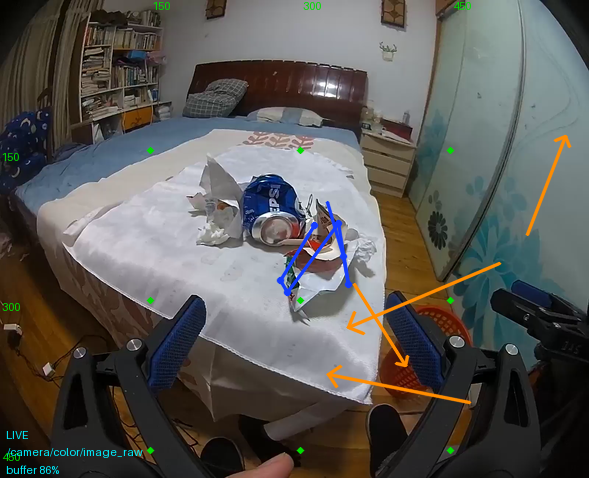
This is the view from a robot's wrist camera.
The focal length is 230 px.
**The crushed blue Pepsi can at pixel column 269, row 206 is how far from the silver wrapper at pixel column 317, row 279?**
135 millimeters

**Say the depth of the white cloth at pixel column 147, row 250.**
263 millimeters

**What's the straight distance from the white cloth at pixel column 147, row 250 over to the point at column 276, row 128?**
1309 millimeters

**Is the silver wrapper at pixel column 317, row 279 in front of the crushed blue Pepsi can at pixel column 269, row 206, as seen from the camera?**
yes

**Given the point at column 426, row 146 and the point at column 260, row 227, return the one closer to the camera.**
the point at column 260, row 227

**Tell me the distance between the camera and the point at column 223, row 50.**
1676 millimeters

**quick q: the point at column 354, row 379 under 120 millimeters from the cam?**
no

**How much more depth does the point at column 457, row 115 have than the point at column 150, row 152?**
197 millimeters

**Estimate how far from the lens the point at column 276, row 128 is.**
1354 millimeters

